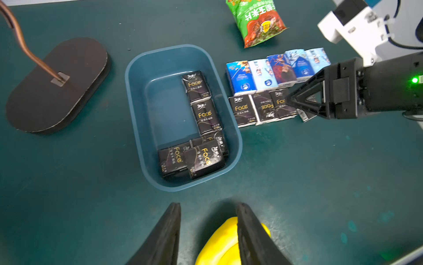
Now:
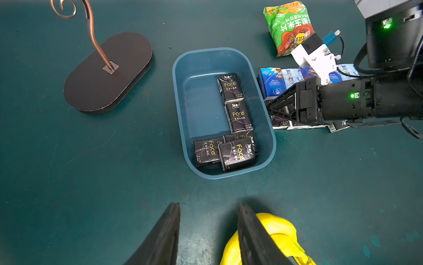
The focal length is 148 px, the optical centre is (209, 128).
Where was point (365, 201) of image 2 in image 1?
[340, 187]
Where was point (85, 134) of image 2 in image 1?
[37, 158]
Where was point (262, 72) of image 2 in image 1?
[228, 68]
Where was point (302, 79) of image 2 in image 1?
[271, 69]
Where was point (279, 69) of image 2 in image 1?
[246, 62]
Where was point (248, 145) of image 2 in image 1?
[215, 148]
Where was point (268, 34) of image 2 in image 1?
[234, 25]
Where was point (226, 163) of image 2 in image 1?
[192, 170]
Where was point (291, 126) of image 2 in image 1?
[258, 122]
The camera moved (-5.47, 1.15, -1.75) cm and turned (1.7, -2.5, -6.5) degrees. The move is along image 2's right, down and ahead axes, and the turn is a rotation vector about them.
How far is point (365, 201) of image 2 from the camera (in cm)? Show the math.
Match in image 1: (340, 187)
Lens distortion: small, but non-square pixels can throw off triangulation
Estimated depth: about 30.2 cm
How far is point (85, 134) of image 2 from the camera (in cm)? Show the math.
Match in image 1: (37, 158)
Lens distortion: small
Corrected for the turn = (37, 158) rotated by (-1.7, 2.5, 6.5) degrees = (48, 143)
Disparity in x = 48 - 85 = -37 px
Pixels from centre = 48 - 209 = -161 px
Depth = (focal length * move right - pixels from centre * move ahead) / disparity = (148 * (-5.47) - (-161) * (-1.75)) / (-37) = (-809.56 - 281.75) / (-37) = -1091.31 / (-37) = 29.5 cm
